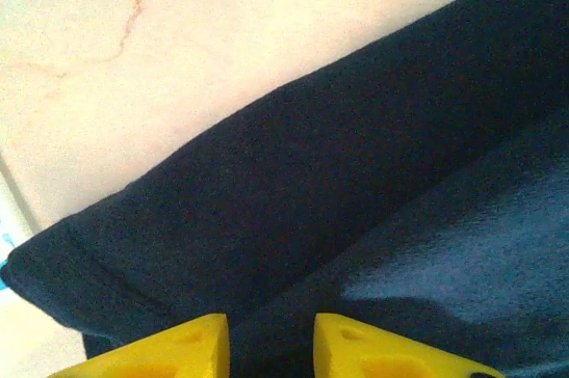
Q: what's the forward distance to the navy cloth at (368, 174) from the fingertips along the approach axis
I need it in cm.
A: About 2 cm along the axis.
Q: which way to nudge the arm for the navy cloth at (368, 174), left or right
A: The answer is right.
